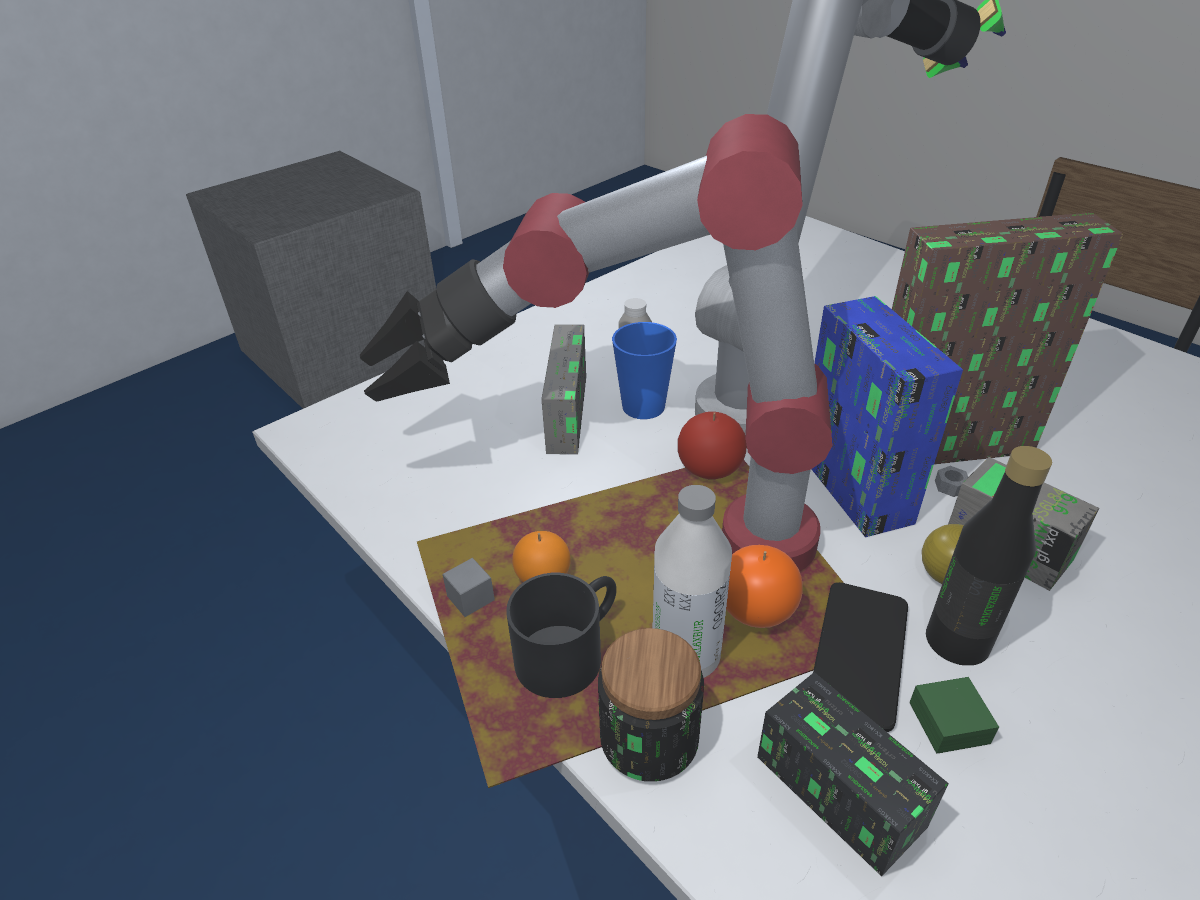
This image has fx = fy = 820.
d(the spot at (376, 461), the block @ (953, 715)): 701 millimeters
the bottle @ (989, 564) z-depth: 694 millimeters
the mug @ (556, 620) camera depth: 810 millimeters
